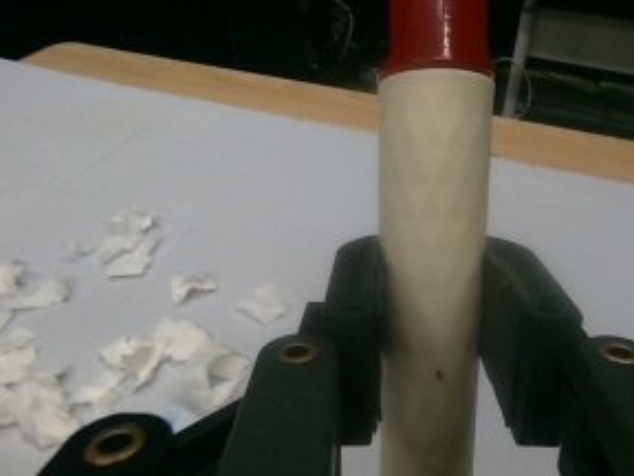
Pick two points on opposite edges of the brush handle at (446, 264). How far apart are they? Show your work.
True span ≈ 1.9 cm
Endpoints: (386, 264), (481, 264)
Span in pixels = 481 − 386 = 95 px
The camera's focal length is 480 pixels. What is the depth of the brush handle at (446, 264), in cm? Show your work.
Depth = focal length × true span / span in pixels = 480 × 1.9 / 95 = 9.6 cm
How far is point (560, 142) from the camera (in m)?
0.41
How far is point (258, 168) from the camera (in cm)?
36.5
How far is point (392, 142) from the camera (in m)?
0.09
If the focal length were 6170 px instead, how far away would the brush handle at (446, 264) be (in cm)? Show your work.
Depth = focal length × true span / span in pixels = 6170 × 1.9 / 95 = 123.4 cm
